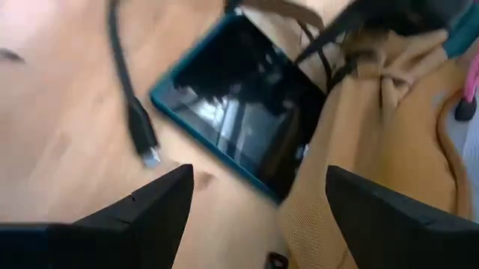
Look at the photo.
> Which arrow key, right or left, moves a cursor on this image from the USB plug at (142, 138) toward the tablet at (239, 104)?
right
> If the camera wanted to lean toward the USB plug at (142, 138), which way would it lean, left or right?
left
